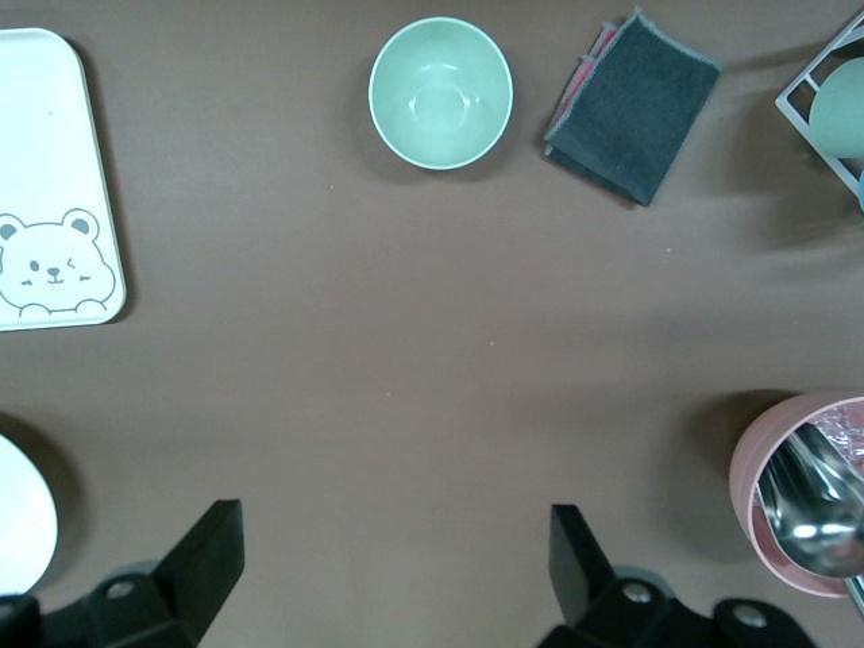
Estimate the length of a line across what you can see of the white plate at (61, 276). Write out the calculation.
Actual span ≈ 26.5 cm
Opposite edges: (62, 39), (62, 326)
Span in the image = 326 − 39 = 287 px
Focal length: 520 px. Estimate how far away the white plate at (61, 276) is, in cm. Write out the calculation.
Depth = focal length × actual span ÷ span in the image = 520 × 26.5 ÷ 287 = 48.0 cm
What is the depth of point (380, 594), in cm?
58.6
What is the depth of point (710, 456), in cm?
55.8
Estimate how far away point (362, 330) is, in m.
0.53
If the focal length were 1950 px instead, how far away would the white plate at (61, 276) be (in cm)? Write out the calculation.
Depth = focal length × actual span ÷ span in the image = 1950 × 26.5 ÷ 287 = 180.1 cm
